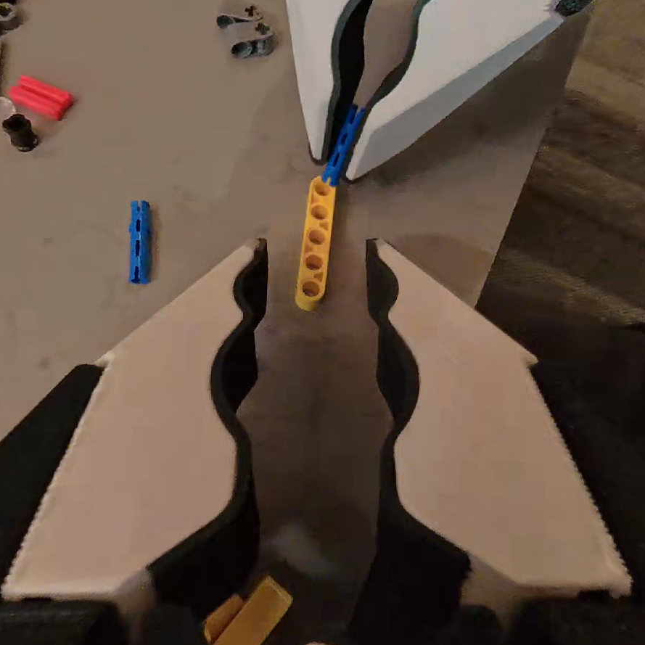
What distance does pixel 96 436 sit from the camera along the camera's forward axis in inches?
3.21

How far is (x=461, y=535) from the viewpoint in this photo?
69 mm

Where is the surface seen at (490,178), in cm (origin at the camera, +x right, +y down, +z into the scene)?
(5.5, -4.6, 18.7)

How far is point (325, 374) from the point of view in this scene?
6.26 inches

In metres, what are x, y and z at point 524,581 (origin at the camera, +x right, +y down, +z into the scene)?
(0.022, 0.028, 0.065)

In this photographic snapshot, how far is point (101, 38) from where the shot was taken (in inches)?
7.35

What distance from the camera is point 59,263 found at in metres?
0.160

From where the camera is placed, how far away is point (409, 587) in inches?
3.04

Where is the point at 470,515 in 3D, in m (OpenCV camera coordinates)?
(0.018, 0.023, 0.072)

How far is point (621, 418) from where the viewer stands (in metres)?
0.281

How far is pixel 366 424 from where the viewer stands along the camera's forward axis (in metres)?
0.156

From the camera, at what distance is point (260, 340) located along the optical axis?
0.524ft
